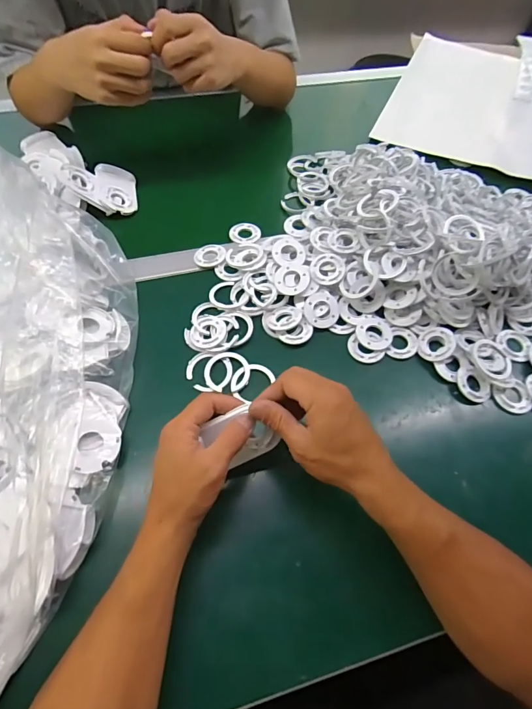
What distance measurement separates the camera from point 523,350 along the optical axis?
487 mm

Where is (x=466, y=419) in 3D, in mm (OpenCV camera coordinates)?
(223, 72, 441)

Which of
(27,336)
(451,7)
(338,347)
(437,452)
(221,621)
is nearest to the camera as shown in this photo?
(221,621)

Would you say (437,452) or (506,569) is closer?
(506,569)

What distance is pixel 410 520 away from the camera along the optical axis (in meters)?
0.310

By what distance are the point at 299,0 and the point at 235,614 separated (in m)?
2.360

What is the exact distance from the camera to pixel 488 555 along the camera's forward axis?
0.317m

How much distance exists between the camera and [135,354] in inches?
18.35

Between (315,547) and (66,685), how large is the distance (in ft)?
0.691

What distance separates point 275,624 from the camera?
34.8 cm

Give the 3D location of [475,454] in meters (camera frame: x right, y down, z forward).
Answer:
(0.221, 0.105, 0.420)

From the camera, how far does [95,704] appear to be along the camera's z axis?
0.902ft

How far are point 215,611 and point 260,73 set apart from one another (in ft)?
2.188

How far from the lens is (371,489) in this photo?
1.044ft

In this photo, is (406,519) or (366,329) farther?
(366,329)

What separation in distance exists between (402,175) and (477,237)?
147 mm

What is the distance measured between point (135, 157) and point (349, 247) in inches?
18.68

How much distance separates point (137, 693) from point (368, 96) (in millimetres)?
950

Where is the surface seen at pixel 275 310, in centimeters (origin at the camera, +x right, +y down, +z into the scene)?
(1.2, -5.7, 49.9)

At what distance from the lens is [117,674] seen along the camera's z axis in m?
0.284

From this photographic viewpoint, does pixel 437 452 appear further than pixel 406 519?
Yes

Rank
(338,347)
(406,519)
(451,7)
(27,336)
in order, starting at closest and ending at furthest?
(406,519) < (27,336) < (338,347) < (451,7)

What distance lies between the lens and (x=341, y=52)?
6.475ft
